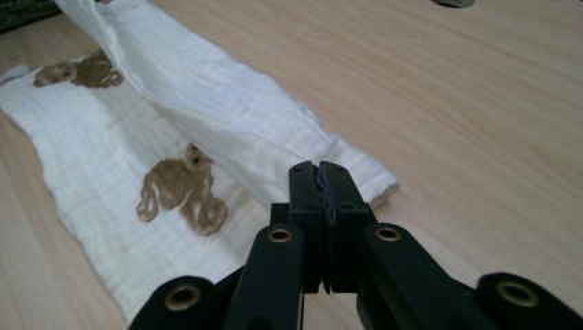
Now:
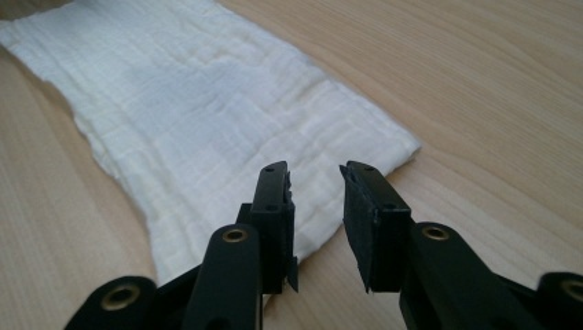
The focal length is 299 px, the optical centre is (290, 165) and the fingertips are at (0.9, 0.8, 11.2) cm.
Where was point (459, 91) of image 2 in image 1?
[407, 153]
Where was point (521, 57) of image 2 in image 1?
[461, 121]
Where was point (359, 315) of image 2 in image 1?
out of view
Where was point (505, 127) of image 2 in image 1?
[445, 189]
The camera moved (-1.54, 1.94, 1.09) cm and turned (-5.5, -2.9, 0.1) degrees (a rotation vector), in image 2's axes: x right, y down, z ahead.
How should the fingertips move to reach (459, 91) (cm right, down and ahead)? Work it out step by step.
Same point in image 1: (407, 153)
Lens distortion: small
With the camera's turn undone = (407, 153) rotated by (5.5, 2.9, -0.1) degrees = (426, 123)
Disparity in x = 426 - 459 = -33 px
Pixels from centre = 426 - 290 = 136 px
Depth = (focal length × move right - pixels from centre × move ahead) / disparity = (299 × (-1.54) - 136 × 1.09) / (-33) = (-460.46 - 148.24) / (-33) = -608.7 / (-33) = 18.4 cm
Right of the camera = (x - centre x) × depth / focal length = (459 - 290) × 18.4 / 299 = 10.4 cm
Down from the camera = (y - centre y) × depth / focal length = (91 - 165) × 18.4 / 299 = -4.6 cm
Offset = (right, down, depth) - fingertips = (10.4, -4.6, 18.4) - (0.9, 0.8, 11.2) = (9.5, -5.4, 7.2) cm
Between the fingers? no
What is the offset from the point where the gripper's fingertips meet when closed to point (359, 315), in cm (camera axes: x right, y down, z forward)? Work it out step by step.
Same point in image 1: out of view, so can't triangulate
Estimated depth ≈ 12.6 cm
Right of the camera = (x - centre x) × depth / focal length = (359 - 290) × 12.6 / 299 = 2.9 cm
Down from the camera = (y - centre y) × depth / focal length = (315 - 165) × 12.6 / 299 = 6.3 cm
Offset = (right, down, depth) - fingertips = (2.9, 6.3, 12.6) - (0.9, 0.8, 11.2) = (2.0, 5.5, 1.4) cm
Between the fingers? no
